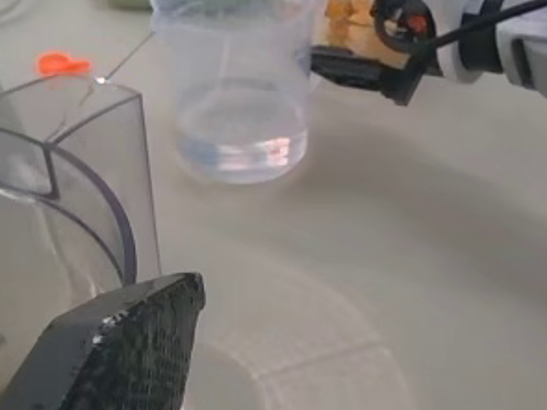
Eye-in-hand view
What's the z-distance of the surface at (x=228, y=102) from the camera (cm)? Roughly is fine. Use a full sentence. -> The surface at (x=228, y=102) has a depth from the camera of 44 cm.
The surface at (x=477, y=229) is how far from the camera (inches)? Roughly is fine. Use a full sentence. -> The estimated depth of the surface at (x=477, y=229) from the camera is 17 in.
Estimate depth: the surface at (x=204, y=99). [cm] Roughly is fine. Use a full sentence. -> From the viewpoint of this photo, the surface at (x=204, y=99) is 45 cm away.
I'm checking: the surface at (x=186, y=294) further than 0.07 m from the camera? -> yes
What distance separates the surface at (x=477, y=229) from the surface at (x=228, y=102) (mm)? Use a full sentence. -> Going straight from the surface at (x=477, y=229) to the surface at (x=228, y=102) covers 168 mm.
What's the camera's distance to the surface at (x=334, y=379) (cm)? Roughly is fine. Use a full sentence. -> Looking through the camera, the surface at (x=334, y=379) is about 36 cm away.
